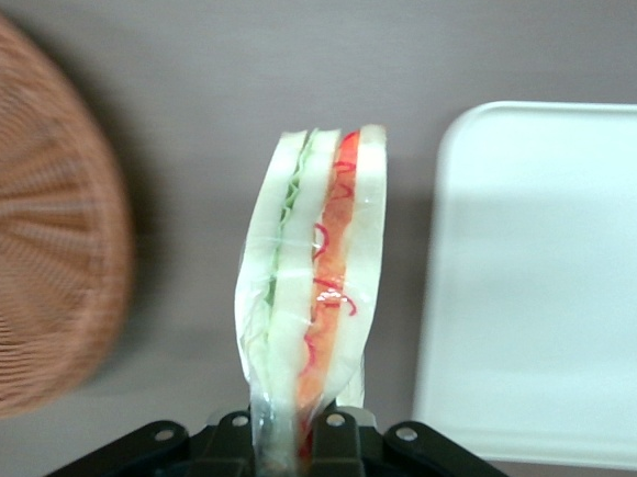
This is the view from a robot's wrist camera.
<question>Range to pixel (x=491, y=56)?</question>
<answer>261 mm</answer>
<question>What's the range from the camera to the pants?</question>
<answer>I can't spot any pants.</answer>
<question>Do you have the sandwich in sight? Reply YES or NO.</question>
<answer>YES</answer>
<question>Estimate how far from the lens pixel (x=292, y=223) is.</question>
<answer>144 mm</answer>
